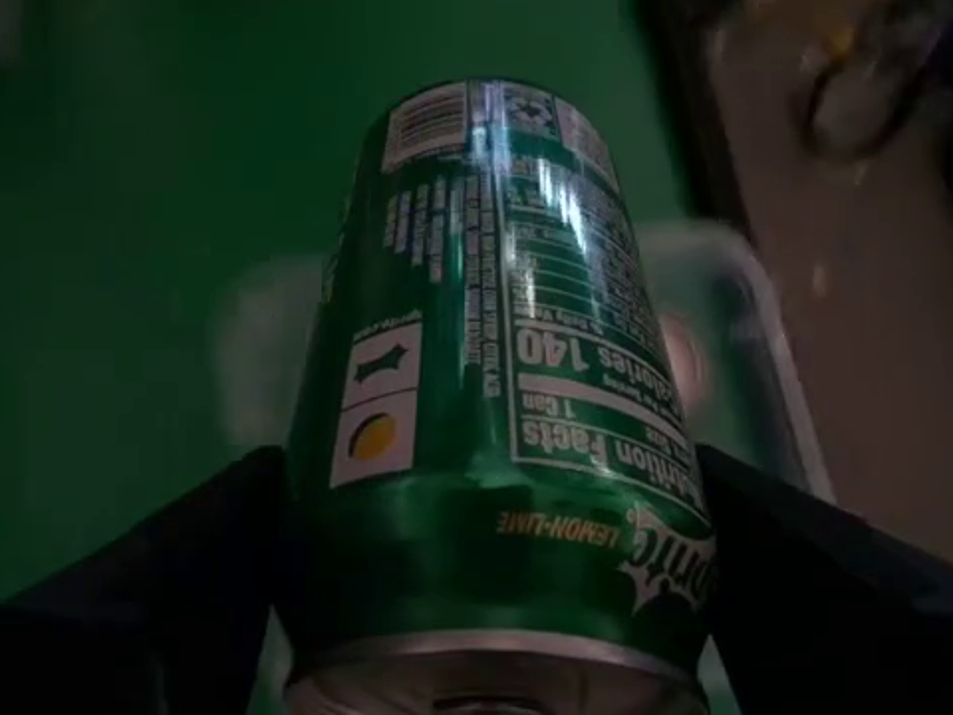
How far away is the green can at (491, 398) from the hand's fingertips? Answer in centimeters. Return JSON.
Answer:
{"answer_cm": 3.2}
